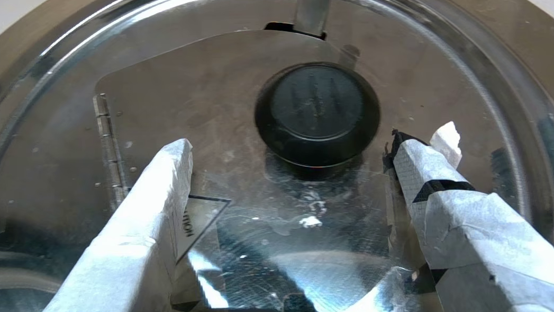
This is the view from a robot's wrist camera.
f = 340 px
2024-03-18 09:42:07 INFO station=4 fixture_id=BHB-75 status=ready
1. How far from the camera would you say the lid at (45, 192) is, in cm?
~10.4 cm
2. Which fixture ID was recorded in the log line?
The log line recorded fixture ID BHB-75.
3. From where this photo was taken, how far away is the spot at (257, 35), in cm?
~15.7 cm
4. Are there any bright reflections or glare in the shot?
Yes, mostly near the bottom
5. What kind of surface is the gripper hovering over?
A shiny, round metal surface
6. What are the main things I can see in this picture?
Shiny lid, black knob, hinge, two wrapped gripper fingers
